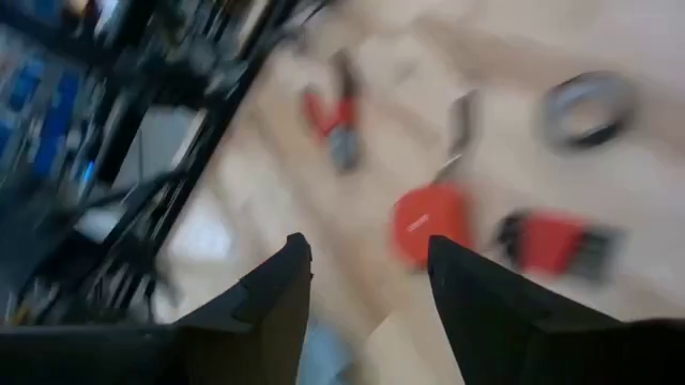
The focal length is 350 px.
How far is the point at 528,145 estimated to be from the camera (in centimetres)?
22.8

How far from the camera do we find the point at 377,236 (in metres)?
0.300

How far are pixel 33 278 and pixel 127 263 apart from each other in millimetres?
480

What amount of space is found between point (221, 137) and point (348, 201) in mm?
374

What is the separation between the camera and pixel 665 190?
0.563 ft

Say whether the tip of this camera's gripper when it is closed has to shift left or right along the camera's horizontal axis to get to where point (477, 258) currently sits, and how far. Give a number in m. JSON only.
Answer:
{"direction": "right", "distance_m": 0.024}

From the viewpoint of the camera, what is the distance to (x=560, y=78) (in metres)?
0.224

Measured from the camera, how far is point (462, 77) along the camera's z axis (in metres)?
0.280

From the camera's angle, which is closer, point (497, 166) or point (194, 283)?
point (497, 166)

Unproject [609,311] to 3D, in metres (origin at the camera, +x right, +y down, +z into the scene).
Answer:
(0.135, 0.060, 0.174)

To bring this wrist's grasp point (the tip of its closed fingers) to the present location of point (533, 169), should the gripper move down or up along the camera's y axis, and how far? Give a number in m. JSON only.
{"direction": "up", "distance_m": 0.034}

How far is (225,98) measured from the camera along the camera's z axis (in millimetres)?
591

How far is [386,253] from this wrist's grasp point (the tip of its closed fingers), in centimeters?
18.3

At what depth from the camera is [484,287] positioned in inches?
2.98

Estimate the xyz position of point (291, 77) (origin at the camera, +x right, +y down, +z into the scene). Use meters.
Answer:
(-0.071, -0.163, 0.491)

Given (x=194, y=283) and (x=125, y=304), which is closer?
(x=194, y=283)

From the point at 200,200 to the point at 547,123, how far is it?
0.547 m

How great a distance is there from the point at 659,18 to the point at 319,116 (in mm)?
302

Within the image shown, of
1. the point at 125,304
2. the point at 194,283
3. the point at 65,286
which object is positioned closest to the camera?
the point at 65,286

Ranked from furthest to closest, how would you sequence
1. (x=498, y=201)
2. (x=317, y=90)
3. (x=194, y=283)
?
(x=194, y=283)
(x=317, y=90)
(x=498, y=201)

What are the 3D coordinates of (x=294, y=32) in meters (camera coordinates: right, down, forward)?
(-0.069, -0.238, 0.514)

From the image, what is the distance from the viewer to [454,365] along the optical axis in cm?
22.4

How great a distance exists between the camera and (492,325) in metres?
0.073

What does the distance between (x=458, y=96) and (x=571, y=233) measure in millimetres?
136

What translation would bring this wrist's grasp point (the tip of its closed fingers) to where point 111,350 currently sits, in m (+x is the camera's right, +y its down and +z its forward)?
(-0.034, -0.002, -0.074)

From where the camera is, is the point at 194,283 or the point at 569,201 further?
the point at 194,283

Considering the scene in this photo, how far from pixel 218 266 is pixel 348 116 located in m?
0.290
